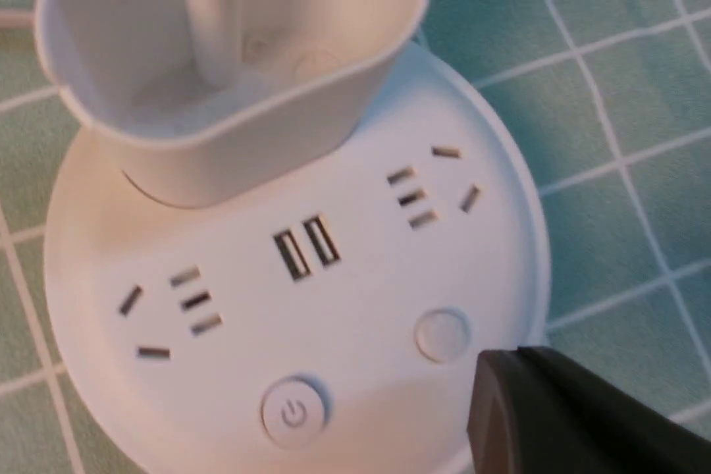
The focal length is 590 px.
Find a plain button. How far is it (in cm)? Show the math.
Pixel: (444, 336)
Edges: (414, 336), (471, 336)
Apparent size = 471 - 414 = 57 px
Real size ≈ 1.5 cm
Depth = focal length · real size / apparent size = 590 · 1.5 / 57 = 15.5 cm
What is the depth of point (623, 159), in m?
0.20
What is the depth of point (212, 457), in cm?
14.6
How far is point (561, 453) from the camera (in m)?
0.09
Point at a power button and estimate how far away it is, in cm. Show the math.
Pixel: (293, 412)
Edges: (277, 384), (308, 441)
Apparent size = √((308 - 277)² + (441 - 384)²) = 65 px
Real size ≈ 1.6 cm
Depth = focal length · real size / apparent size = 590 · 1.6 / 65 = 14.5 cm
